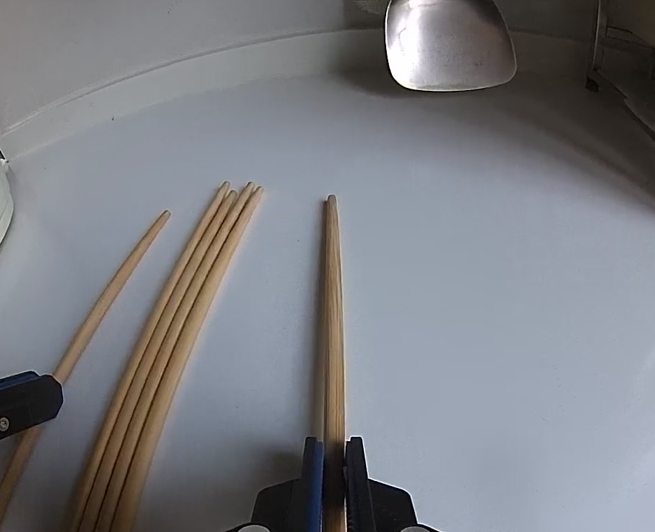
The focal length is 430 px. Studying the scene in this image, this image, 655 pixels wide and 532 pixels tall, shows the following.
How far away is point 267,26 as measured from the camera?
1.154ft

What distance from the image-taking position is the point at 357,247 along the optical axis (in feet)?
0.633

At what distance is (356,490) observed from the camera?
3.33 inches

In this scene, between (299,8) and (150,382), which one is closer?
(150,382)

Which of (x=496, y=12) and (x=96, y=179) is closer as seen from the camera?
(x=496, y=12)

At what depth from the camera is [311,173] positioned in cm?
24.4

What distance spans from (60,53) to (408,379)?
47.3 centimetres

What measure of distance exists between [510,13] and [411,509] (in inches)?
15.34

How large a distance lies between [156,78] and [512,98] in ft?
1.064

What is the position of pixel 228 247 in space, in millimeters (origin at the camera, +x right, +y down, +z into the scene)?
(-47, -10, 202)

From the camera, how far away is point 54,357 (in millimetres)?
176

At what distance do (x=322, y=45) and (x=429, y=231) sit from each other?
24.9cm

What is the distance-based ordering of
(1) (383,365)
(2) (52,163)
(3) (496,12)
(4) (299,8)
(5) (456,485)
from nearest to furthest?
(5) (456,485) < (1) (383,365) < (3) (496,12) < (4) (299,8) < (2) (52,163)

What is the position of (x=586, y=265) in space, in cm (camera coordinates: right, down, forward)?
(11.4, -0.5, 16.7)

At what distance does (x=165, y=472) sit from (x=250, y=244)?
11.3cm

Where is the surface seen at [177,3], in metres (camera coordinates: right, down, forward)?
(-0.137, -0.255, 0.333)

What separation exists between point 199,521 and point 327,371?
0.068m

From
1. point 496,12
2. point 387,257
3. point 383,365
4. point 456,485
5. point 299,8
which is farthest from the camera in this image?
point 299,8

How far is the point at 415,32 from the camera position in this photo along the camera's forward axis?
268 millimetres

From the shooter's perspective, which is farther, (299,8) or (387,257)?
(299,8)

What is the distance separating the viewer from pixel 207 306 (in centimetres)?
18.0

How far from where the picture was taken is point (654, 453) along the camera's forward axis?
10.4 cm

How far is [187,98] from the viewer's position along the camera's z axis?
39.0 cm
